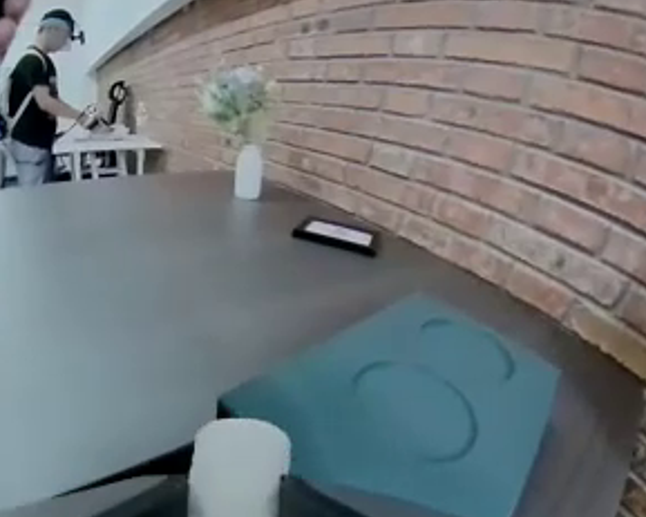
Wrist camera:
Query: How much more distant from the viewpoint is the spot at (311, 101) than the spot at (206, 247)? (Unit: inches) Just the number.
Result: 14.3
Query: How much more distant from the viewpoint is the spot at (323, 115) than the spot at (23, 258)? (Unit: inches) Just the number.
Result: 19.0
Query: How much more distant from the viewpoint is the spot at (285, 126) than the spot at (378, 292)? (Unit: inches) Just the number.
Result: 19.4
